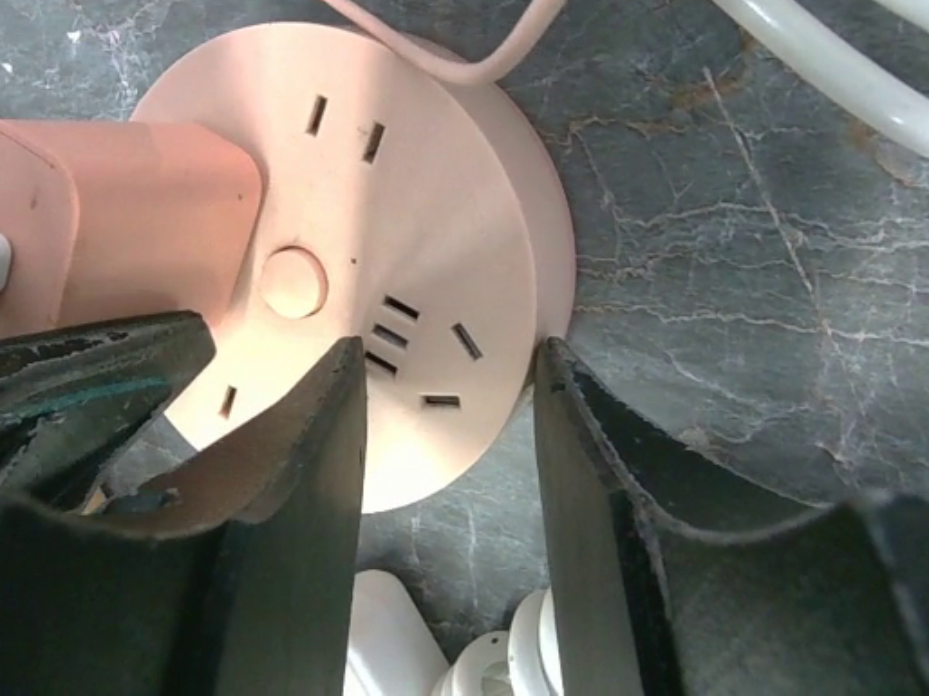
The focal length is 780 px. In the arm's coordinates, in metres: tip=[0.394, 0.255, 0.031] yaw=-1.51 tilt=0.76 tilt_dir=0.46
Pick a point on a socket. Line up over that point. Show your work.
Socket: pixel (414, 248)
Spot straight below the gripper: (452, 352)
Gap right in the picture ≈ -0.006 m
Gap up in the picture ≈ 0.020 m
Picture right, in the arm's axes = (cos(yaw), sin(yaw)) = (cos(-1.51), sin(-1.51)) = (0.061, -0.998)
Picture up, in the arm's axes = (-sin(yaw), cos(yaw)) = (0.998, 0.061)
Move = gap right × picture right + gap up × picture up = -0.006 × (0.061, -0.998) + 0.020 × (0.998, 0.061) = (0.020, 0.007) m
New position = tip + move = (0.394, 0.255) + (0.020, 0.007) = (0.414, 0.262) m
Length of the move = √(0.020² + 0.007²) = 0.021 m
Lined up to begin with (within 0.02 m)? 0.021 ≥ 0.02, so no
